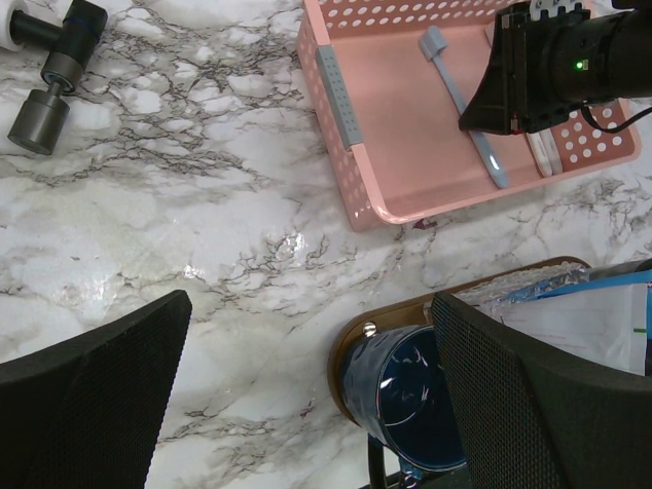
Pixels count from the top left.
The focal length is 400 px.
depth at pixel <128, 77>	33.7 centimeters
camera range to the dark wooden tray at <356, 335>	32.9 centimeters
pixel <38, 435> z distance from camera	7.3 centimeters
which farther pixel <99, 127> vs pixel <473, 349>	Pixel <99, 127>
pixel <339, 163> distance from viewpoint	35.1 centimeters
